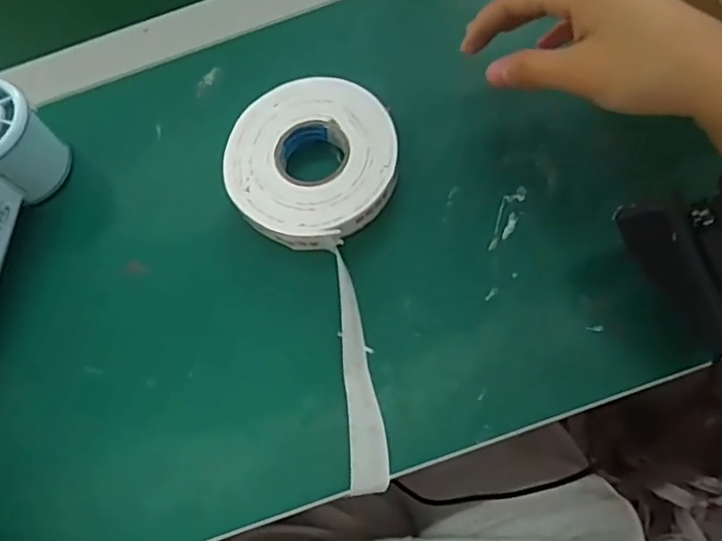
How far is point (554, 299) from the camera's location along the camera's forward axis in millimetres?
333

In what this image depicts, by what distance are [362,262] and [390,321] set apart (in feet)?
0.12

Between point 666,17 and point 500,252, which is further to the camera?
point 500,252

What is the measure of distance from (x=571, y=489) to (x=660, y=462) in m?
0.38

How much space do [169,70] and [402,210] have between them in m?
0.19

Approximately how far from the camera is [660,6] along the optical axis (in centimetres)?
25.6

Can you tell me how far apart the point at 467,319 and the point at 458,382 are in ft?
0.11

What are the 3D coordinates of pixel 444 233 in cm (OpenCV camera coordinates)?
(4.7, -2.1, 35.3)

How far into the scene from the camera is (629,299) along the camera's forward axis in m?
0.33

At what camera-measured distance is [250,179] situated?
1.160 ft

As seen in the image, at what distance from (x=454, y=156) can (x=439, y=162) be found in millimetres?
10

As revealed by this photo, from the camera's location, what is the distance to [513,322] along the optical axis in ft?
1.09

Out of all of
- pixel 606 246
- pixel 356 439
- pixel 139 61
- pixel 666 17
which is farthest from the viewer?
pixel 139 61

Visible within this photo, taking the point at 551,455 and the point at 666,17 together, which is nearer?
the point at 666,17

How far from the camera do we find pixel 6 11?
879mm

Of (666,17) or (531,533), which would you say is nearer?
(666,17)

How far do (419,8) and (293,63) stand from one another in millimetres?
90

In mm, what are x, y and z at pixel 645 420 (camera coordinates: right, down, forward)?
(350, 185, 778)

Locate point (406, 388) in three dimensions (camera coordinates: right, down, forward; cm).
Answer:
(2.4, 6.2, 32.4)

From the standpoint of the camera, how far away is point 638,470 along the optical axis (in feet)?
2.57

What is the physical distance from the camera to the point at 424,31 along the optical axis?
0.40 metres

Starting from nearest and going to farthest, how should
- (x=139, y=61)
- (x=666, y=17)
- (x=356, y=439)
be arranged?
(x=666, y=17)
(x=356, y=439)
(x=139, y=61)

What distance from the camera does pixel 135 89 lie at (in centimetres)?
40.8
